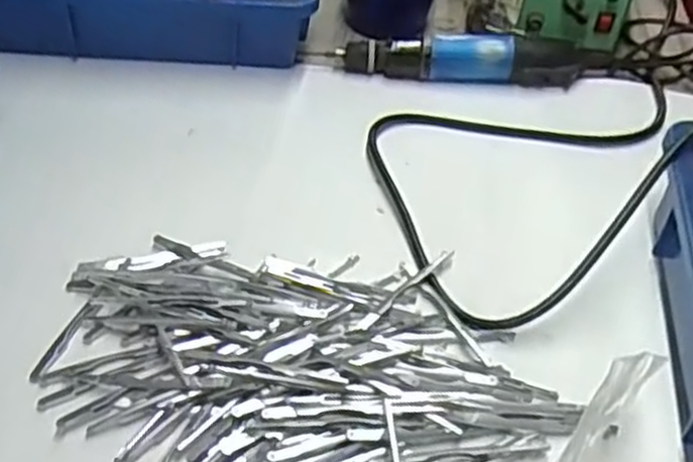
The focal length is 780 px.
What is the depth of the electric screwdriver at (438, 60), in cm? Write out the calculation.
Edge pixels: (300, 52), (616, 64)
Physical size across the view ≈ 27.6 cm
Size in pixels = √((616 - 300)² + (64 - 52)²) = 316 px
Depth = focal length · physical size / size in pixels = 780 · 27.6 / 316 = 68.1 cm
